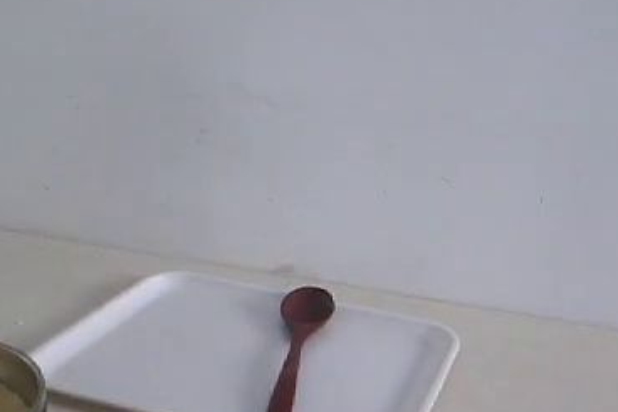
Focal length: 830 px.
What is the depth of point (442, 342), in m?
0.630
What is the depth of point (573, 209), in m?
0.652
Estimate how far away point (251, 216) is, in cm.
71.5
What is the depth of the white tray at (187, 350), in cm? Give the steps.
Physical size ≈ 26.0 cm
Edge pixels: (76, 323), (431, 402)
Size in pixels = sqrt((431 - 76)^2 + (402 - 323)^2) = 364 px
Distance from the camera = focal length * physical size / size in pixels = 830 * 26.0 / 364 = 59.3 cm
